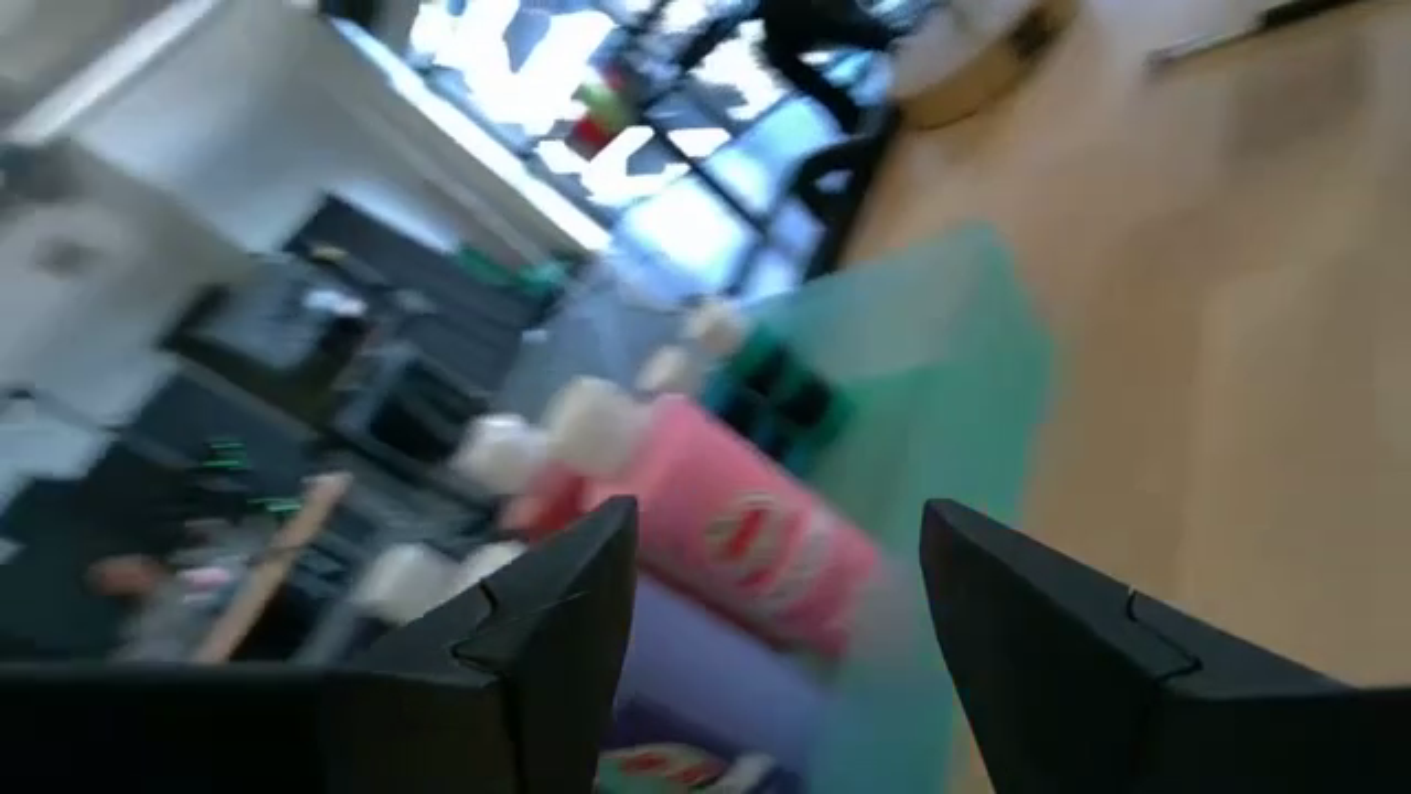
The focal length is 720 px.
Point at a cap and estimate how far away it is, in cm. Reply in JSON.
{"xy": [501, 455], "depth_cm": 27.4}
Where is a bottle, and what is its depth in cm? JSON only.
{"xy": [746, 541], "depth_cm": 22.9}
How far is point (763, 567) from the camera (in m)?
0.233
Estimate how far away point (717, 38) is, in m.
2.134
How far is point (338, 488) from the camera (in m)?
2.619
